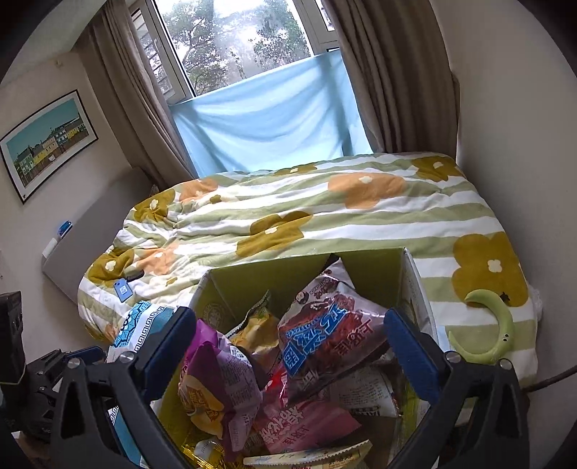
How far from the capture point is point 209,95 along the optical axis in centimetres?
110.7

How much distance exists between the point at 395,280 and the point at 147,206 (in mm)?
1364

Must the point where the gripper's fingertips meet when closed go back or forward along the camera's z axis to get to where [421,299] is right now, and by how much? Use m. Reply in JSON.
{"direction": "forward", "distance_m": 0.035}

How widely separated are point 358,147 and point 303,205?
722 mm

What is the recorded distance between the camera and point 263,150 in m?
1.319

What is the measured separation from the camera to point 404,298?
0.209 m

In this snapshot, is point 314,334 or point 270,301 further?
point 270,301

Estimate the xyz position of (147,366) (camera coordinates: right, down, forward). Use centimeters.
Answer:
(-5.3, 4.5, 6.2)

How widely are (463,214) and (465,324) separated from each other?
375 mm

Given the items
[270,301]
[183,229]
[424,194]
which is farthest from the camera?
[183,229]

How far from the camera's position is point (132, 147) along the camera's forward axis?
1.196 m

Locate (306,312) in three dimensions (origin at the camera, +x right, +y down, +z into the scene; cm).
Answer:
(1.4, 5.3, 17.3)

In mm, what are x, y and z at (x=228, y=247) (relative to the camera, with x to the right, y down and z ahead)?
(-230, 3, 821)

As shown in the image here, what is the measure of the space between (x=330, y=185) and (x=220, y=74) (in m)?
1.038

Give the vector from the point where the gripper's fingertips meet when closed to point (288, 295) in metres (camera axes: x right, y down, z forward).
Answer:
(-0.002, 0.023, 0.137)

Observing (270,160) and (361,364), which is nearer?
(361,364)

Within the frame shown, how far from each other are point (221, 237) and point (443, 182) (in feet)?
3.014

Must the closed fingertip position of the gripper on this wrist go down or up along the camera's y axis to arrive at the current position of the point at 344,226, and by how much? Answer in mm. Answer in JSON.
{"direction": "up", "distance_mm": 99}

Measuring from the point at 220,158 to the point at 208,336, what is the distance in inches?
58.24

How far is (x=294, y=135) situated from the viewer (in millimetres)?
1217

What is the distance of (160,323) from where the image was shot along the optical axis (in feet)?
1.327

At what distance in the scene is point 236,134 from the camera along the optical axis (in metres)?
1.272

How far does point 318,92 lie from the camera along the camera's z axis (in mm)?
1016

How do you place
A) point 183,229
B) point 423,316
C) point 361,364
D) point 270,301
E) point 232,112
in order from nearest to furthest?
point 361,364
point 423,316
point 270,301
point 183,229
point 232,112

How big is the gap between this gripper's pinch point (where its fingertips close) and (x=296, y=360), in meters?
0.046

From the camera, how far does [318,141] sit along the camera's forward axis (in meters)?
1.227

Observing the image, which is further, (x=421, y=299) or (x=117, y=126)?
(x=117, y=126)
